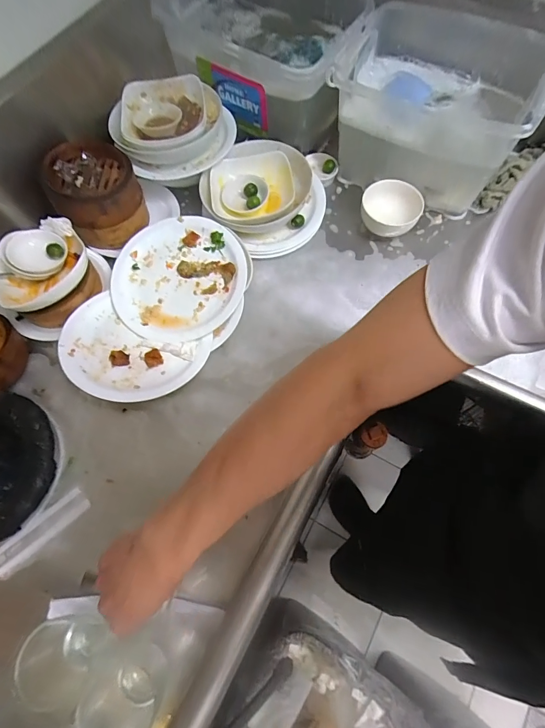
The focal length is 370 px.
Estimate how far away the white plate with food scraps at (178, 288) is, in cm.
62.5
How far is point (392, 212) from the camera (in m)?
0.662
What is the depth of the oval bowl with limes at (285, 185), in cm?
68.9
